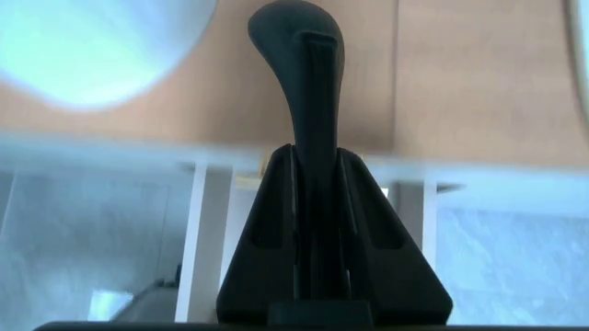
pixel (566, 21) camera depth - 195 millimetres.
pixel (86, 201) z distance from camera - 1044 millimetres.
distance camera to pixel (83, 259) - 1012 millimetres.
